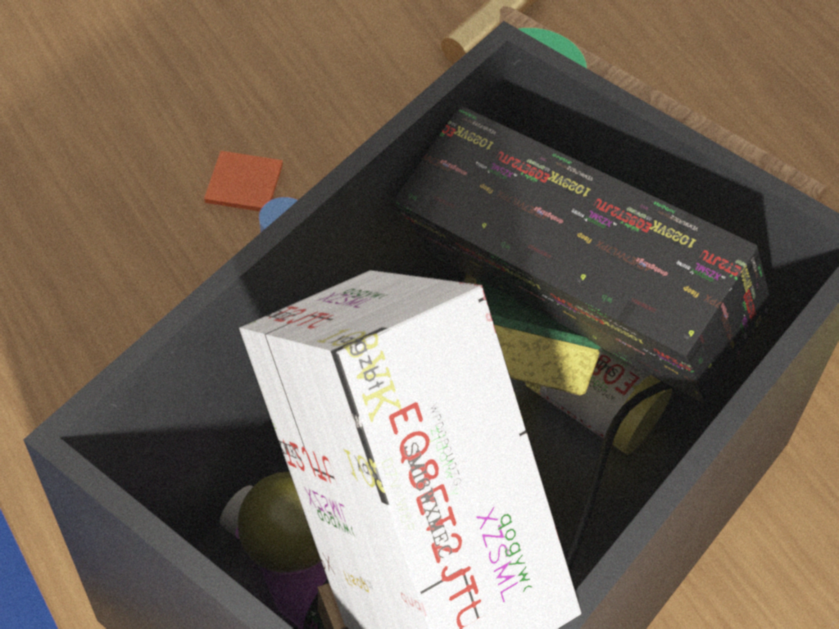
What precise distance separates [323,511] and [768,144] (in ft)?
1.93

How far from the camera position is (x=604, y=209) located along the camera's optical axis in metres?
0.76

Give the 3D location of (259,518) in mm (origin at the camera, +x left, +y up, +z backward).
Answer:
(87, -111, -756)

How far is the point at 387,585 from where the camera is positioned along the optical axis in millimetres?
603

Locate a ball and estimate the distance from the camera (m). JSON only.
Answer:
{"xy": [277, 527], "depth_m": 0.752}

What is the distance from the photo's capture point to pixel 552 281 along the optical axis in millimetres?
748

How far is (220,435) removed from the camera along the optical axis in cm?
81.0

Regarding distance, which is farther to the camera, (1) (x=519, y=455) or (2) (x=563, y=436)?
(2) (x=563, y=436)

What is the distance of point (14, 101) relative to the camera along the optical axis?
1.09m

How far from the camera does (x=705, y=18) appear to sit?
1163mm

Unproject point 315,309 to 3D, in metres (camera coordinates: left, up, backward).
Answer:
(0.047, 0.002, -0.626)

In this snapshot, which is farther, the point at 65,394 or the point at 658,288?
the point at 65,394

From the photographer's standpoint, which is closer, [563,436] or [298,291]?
[298,291]

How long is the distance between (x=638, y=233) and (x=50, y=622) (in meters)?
1.02

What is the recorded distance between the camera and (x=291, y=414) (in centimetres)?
62.3

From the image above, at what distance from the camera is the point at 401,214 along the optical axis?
84.4 cm

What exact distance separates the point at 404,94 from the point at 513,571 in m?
0.58

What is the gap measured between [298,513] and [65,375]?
0.870 feet

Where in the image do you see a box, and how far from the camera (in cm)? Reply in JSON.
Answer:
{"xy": [588, 251], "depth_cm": 74.8}
